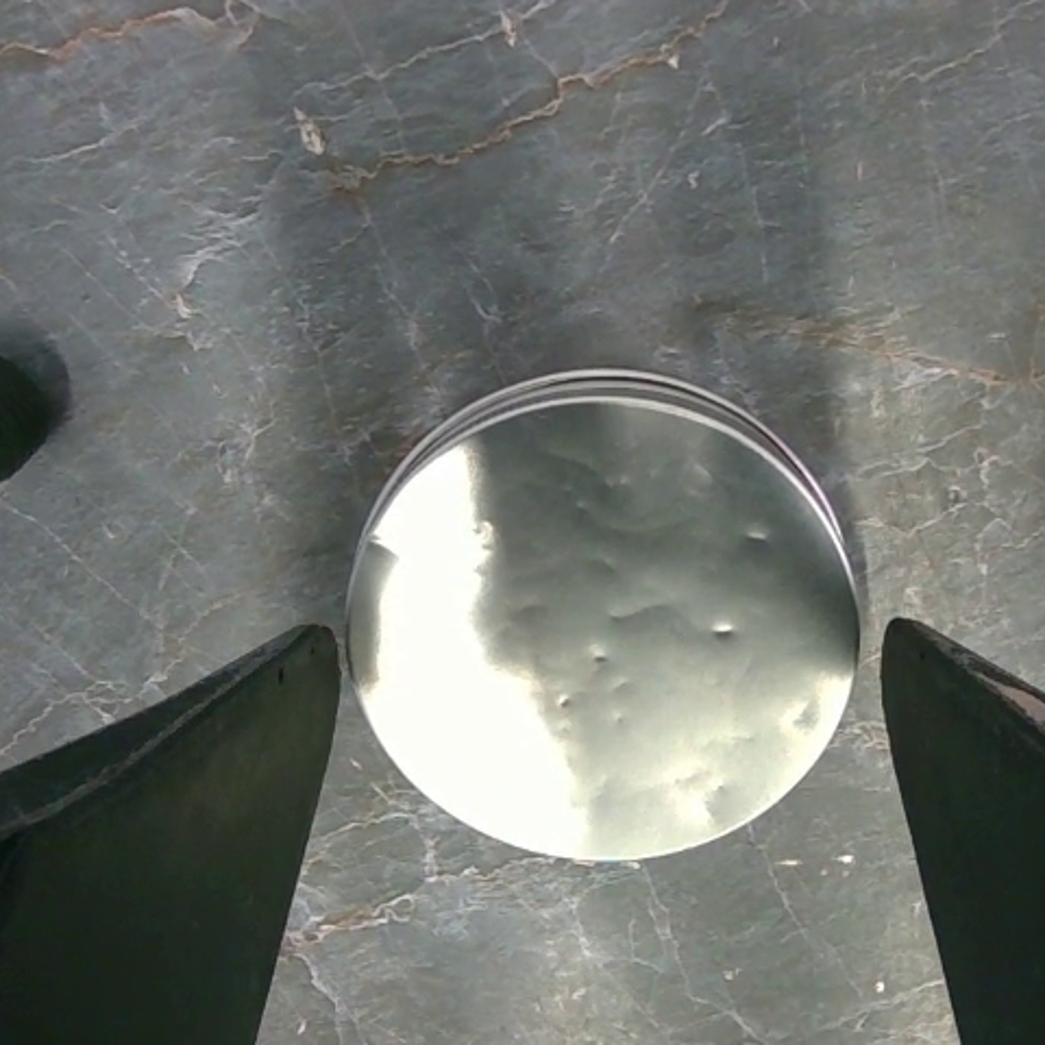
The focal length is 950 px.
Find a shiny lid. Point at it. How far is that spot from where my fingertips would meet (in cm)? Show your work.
Where the fingertips would meet: pixel (605, 643), depth ≈ 14.9 cm
Shiny lid: pixel (604, 588), depth ≈ 14.8 cm
Ahead = object depth − fingertip depth = 14.8 − 14.9 = -0.1 cm
Right of the fingertips ≈ 0.0 cm
Down from the fingertips ≈ -0.9 cm
Distance = √(ahead² + right² + down²) = √((-0.1)² + 0.0² + (-0.9)²) = 0.9 cm
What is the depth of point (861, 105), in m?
0.135
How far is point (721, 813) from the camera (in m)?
0.162
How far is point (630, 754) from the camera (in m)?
0.158
